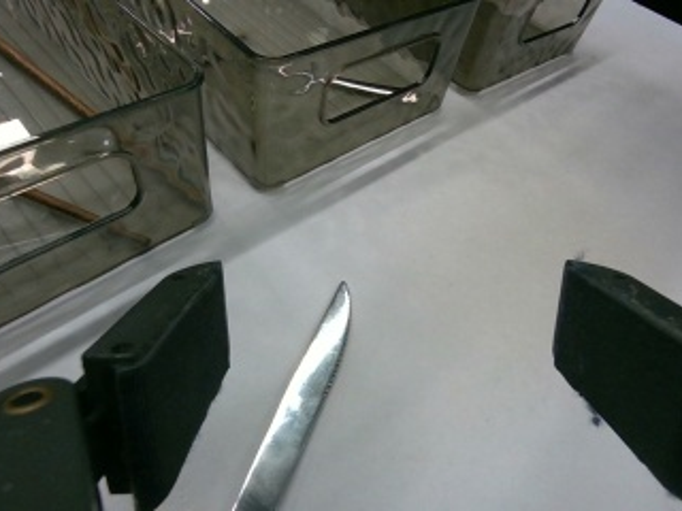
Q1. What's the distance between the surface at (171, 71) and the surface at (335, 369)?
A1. roughly 5 in

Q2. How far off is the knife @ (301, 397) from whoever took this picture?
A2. roughly 7 in

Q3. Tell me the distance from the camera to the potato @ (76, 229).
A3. I can't tell, because I don't see any potato.

